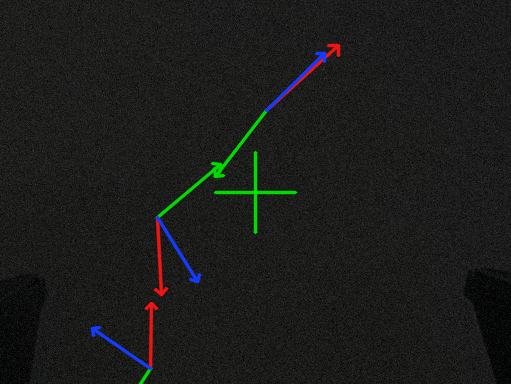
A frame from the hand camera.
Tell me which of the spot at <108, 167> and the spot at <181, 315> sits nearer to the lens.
spot at <181, 315>
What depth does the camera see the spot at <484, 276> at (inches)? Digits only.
4
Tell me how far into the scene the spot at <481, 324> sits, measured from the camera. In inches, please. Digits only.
4
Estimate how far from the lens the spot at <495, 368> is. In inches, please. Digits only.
4
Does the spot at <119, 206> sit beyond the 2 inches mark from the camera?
yes
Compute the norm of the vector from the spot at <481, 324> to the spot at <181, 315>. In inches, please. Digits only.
2
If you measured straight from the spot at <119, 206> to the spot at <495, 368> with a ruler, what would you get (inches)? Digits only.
3
